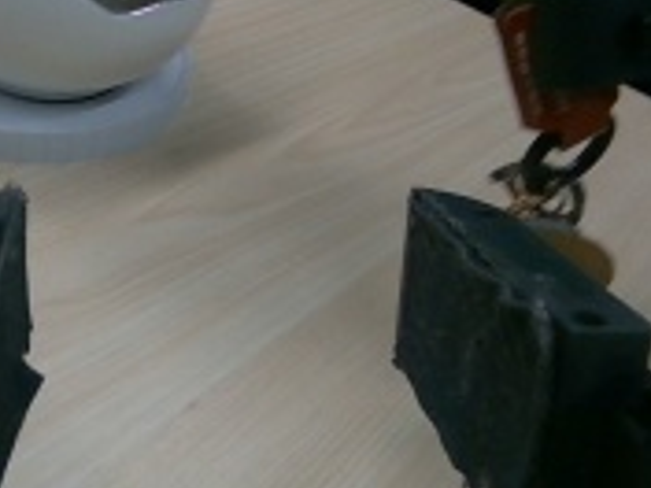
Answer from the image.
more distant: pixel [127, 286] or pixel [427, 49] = Pixel [427, 49]
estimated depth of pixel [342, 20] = 0.499 m
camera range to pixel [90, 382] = 0.233 m
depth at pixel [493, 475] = 0.086 m
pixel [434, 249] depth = 0.099 m
